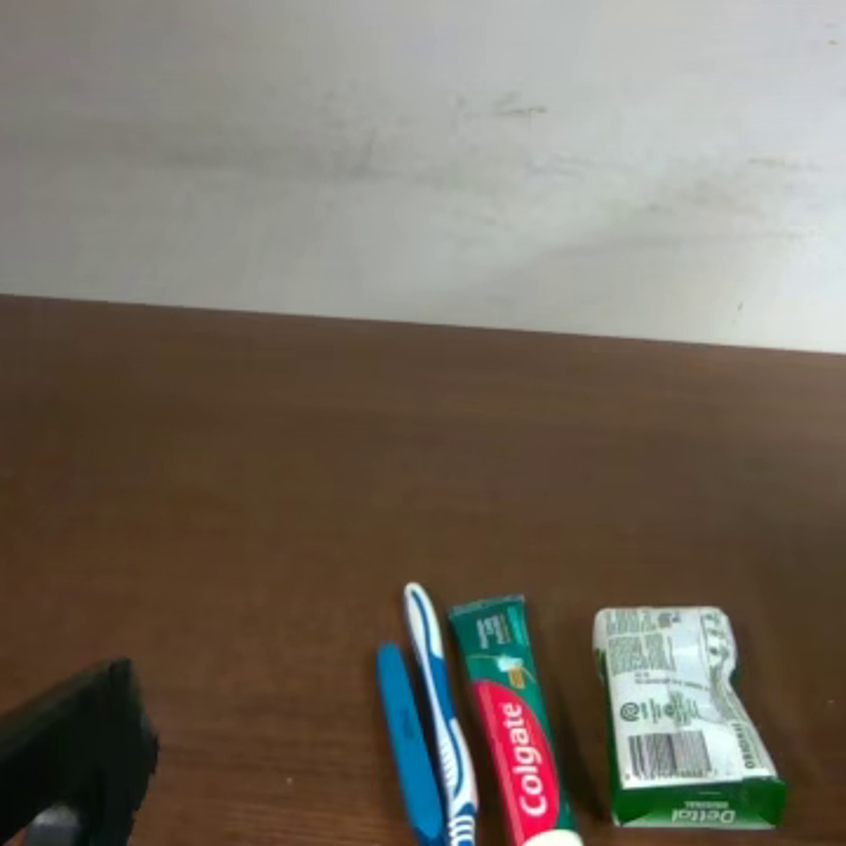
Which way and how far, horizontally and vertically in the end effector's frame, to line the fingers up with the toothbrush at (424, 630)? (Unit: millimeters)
Left by 42 mm; down by 147 mm.
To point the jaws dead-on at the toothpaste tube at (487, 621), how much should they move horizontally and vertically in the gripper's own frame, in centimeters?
Left by 1.6 cm; down by 14.8 cm.
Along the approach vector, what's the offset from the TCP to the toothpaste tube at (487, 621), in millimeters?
187 mm.
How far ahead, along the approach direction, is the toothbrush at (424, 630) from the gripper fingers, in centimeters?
18.0 cm.
